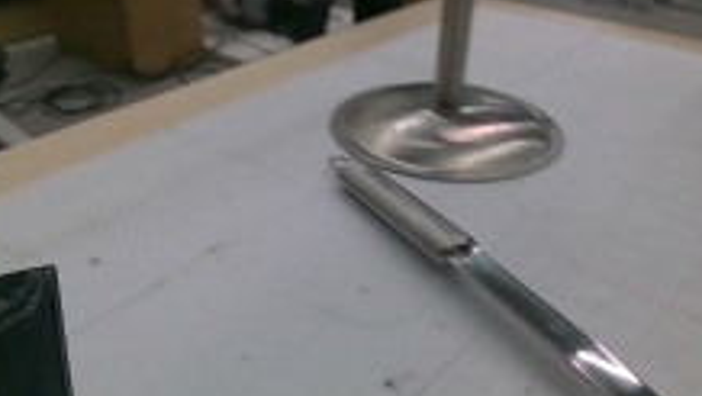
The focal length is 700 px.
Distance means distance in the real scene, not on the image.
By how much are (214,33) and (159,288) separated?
7.505 feet

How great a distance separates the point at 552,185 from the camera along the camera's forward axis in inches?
15.84

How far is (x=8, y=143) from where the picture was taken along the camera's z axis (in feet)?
5.441

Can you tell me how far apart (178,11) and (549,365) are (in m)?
2.148

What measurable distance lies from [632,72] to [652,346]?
34.2cm

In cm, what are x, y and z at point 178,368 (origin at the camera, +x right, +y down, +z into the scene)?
(-6.6, 6.6, 26.2)

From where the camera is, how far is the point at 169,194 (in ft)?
1.242

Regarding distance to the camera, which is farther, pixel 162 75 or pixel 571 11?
pixel 571 11

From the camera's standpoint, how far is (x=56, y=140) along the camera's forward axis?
18.93 inches

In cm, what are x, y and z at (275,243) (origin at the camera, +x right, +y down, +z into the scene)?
(-3.7, 2.2, 34.0)

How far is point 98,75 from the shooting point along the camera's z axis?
2.245m

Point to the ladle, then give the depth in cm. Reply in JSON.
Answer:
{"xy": [574, 349], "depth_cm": 26.1}

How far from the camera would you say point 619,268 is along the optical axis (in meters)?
0.332

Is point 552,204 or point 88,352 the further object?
point 552,204

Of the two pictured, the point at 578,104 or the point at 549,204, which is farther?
the point at 578,104

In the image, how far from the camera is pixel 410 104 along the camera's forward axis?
480mm

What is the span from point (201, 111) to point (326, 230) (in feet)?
0.563

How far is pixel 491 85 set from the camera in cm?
53.8
